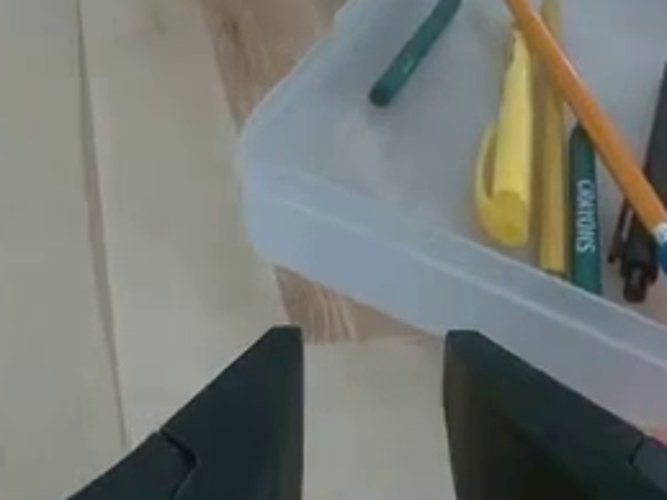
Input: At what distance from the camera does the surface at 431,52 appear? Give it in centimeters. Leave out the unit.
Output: 30.9
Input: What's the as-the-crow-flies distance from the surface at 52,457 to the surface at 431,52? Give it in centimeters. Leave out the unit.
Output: 20.1
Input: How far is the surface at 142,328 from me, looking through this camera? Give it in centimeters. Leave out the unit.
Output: 20.3
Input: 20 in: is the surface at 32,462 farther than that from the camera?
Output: Nope.
